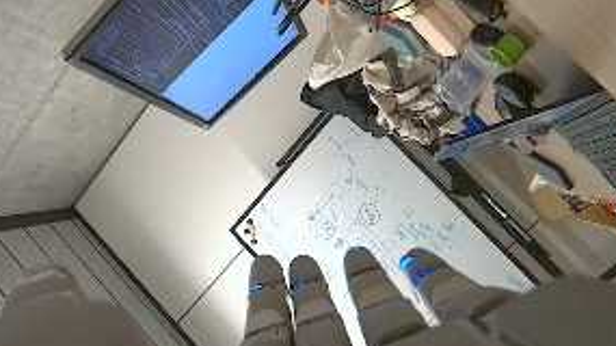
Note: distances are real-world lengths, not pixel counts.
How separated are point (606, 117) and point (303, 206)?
1491 mm

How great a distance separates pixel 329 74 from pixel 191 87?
1.624 ft

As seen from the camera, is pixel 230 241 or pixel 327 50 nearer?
pixel 327 50

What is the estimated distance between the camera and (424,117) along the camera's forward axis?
5.299 ft

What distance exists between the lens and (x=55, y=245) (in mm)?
2180

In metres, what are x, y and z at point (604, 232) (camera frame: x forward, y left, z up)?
(2.148, -1.167, -0.238)

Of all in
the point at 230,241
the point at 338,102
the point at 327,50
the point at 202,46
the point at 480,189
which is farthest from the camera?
the point at 230,241

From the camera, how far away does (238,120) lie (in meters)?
2.511

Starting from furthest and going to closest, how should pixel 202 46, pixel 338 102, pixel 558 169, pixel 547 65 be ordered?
pixel 338 102, pixel 558 169, pixel 202 46, pixel 547 65

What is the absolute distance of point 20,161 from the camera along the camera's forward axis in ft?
6.246

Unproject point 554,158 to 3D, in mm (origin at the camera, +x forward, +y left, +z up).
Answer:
(1151, -518, 18)

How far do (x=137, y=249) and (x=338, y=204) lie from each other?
1.170 m

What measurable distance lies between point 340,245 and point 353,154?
0.367 metres

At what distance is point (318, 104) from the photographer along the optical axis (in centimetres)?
182.4

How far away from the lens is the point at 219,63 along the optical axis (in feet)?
3.814

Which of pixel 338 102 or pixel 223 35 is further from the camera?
pixel 338 102

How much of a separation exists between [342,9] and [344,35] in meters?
0.072

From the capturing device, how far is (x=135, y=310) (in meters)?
2.280

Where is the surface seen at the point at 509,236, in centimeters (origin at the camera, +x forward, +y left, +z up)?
(209.6, -79.4, -25.2)

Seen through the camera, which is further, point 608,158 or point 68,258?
point 68,258

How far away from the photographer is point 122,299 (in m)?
2.270

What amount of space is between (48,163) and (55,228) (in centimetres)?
37.2

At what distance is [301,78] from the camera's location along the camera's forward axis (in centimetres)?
249.0
